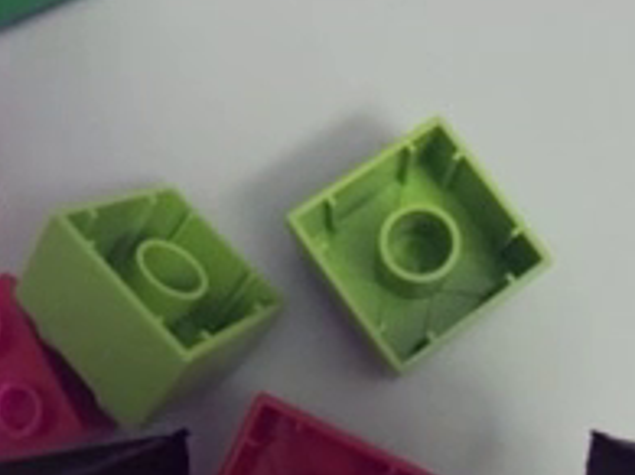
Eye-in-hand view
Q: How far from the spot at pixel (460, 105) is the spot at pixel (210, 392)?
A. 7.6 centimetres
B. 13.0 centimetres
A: A.
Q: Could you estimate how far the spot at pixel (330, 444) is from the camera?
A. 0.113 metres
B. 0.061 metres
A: A.
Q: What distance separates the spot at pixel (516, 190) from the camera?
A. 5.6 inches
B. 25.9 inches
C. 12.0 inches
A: A.
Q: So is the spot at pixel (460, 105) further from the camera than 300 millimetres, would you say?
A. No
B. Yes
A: A.
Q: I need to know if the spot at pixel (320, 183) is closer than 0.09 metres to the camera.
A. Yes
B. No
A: B.
